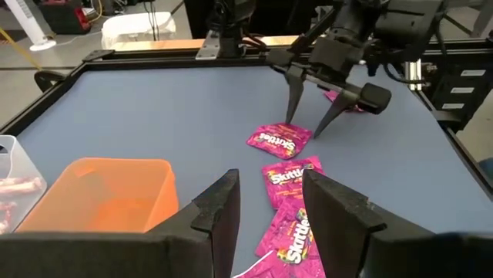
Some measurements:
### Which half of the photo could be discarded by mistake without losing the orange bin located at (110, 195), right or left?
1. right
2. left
1

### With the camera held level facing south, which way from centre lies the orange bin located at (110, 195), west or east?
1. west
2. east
2

